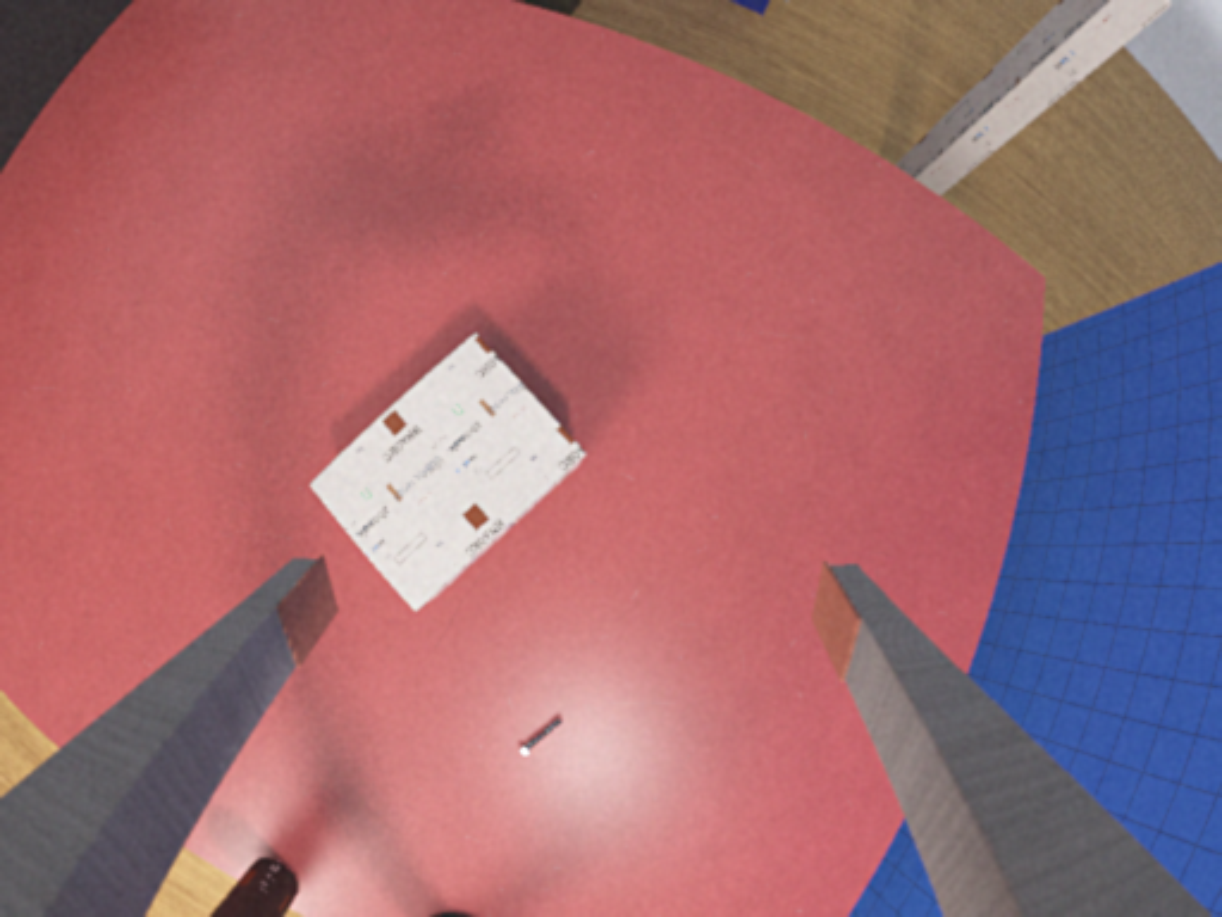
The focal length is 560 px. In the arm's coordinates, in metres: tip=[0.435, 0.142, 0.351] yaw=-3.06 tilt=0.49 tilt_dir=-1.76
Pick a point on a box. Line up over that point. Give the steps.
Box: at (447, 471)
Spot straight below the gripper: (543, 540)
Gap right in the image ≈ -0.064 m
Gap up in the image ≈ 0.045 m
Image right, in the arm's axes = (cos(yaw), sin(yaw)) = (cos(-3.06), sin(-3.06)) = (-0.997, -0.082)
Image up, in the arm's axes = (-sin(yaw), cos(yaw)) = (0.082, -0.997)
Move = gap right × image right + gap up × image up = -0.064 × (-0.997, -0.082) + 0.045 × (0.082, -0.997) = (0.067, -0.040) m
Target = tip + move = (0.435, 0.142) + (0.067, -0.040) = (0.502, 0.102) m
Distance to move = √(0.067² + (-0.040)²) = 0.078 m
Already lined up (within 0.02 m)? 0.078 ≥ 0.02, so no
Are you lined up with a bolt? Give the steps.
Bolt: at (540, 736)
Spot straight below the gripper: (543, 540)
Gap right in the image ≈ -0.003 m
Gap up in the image ≈ -0.161 m
Image right, in the arm's axes = (cos(yaw), sin(yaw)) = (cos(-3.06), sin(-3.06)) = (-0.997, -0.082)
Image up, in the arm's axes = (-sin(yaw), cos(yaw)) = (0.082, -0.997)
Move = gap right × image right + gap up × image up = -0.003 × (-0.997, -0.082) + (-0.161) × (0.082, -0.997) = (-0.010, 0.161) m
Target = tip + move = (0.435, 0.142) + (-0.010, 0.161) = (0.425, 0.303) m
Distance to move = √((-0.010)² + 0.161²) = 0.161 m
Lined up (within 0.02 m)? 0.161 ≥ 0.02, so no
